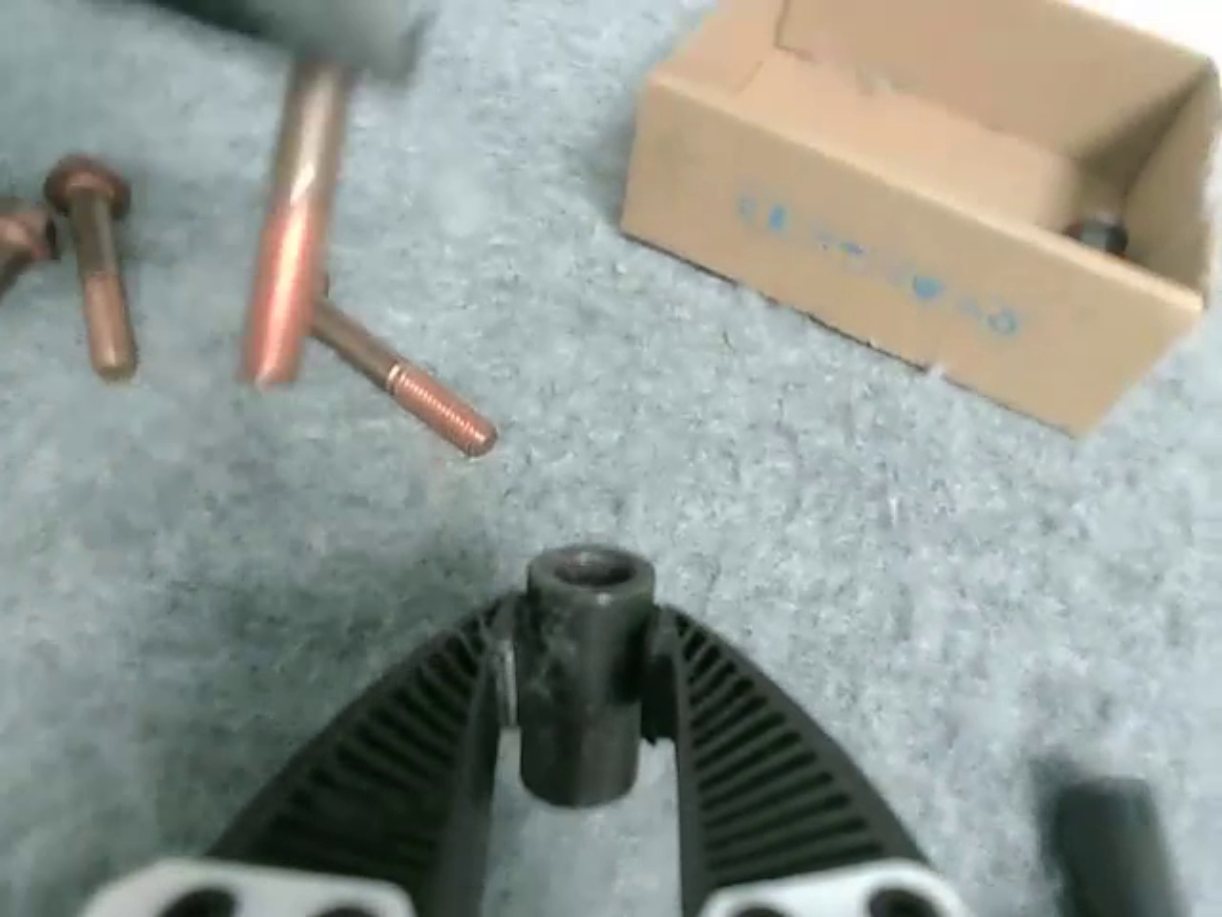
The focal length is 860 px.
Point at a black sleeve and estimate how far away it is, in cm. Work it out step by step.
Location: (581, 660)
Edges: (563, 804), (592, 544)
Size in the image = √((592 − 563)² + (804 − 544)²) = 262 px
True size ≈ 3.6 cm
Depth = focal length × true size ÷ size in the image = 860 × 3.6 ÷ 262 = 11.8 cm
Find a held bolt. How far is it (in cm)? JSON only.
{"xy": [291, 226], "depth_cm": 12.6}
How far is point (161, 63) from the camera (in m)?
0.296
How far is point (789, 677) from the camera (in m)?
0.189
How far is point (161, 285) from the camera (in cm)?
23.3
